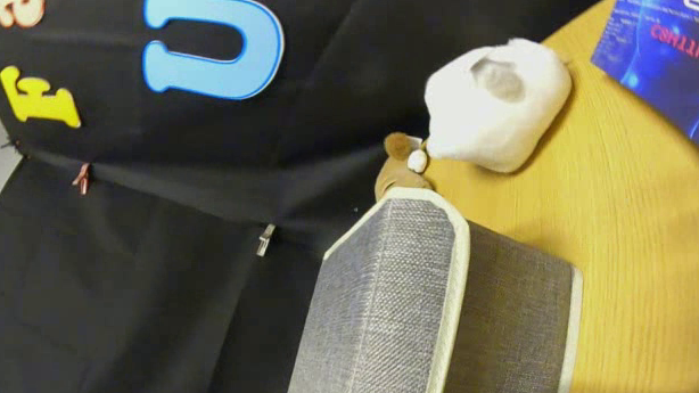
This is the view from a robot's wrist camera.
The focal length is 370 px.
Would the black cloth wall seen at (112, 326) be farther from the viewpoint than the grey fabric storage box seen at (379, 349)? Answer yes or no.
yes
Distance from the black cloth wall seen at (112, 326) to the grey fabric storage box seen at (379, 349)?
1.138 m
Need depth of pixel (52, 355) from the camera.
0.837 m
